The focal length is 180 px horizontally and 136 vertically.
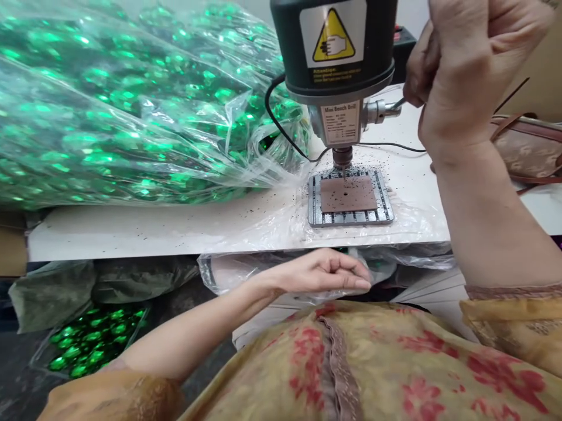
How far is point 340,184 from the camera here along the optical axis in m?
0.388

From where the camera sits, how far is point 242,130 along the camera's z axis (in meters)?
0.331

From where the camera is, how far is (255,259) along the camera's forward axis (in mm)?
492

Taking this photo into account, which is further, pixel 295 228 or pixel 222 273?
pixel 222 273

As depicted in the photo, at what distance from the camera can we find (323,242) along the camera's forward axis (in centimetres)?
36.0

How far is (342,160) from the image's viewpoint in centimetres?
25.8

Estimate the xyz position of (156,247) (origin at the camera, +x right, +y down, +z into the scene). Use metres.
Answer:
(-0.291, 0.117, 0.503)

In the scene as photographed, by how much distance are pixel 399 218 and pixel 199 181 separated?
0.381 m

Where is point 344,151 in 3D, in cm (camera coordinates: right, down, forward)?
(8.9, -10.9, 24.2)

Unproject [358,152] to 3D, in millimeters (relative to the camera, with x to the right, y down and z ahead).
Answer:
(211, -211, 469)

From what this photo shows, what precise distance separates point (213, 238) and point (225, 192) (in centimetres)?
14.6

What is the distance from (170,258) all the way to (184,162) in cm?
92.8

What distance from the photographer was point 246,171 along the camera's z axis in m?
0.363

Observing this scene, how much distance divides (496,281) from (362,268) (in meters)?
0.129

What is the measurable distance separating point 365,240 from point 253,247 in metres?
0.229

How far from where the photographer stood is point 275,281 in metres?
0.220

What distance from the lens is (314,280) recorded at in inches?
7.86

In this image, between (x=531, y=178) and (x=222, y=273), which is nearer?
(x=531, y=178)

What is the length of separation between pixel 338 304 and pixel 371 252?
0.156 meters

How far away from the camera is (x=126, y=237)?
565 millimetres
